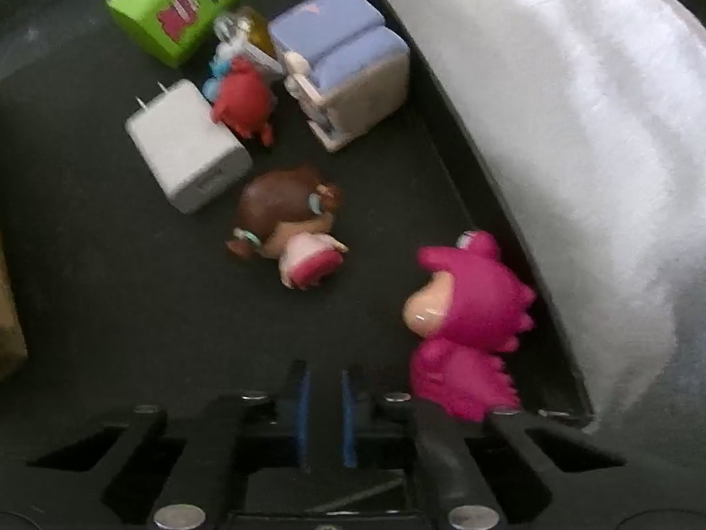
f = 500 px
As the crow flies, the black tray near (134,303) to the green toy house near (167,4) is 13 centimeters.
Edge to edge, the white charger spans 3 centimeters.
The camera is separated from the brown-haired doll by 17 centimeters.
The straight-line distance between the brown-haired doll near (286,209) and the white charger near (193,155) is 5 centimeters.
